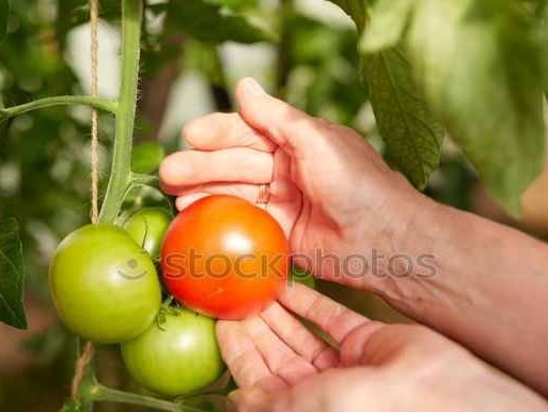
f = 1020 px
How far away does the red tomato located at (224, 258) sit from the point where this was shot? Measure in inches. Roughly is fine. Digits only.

23

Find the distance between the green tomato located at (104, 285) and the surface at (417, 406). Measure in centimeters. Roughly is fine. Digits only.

17

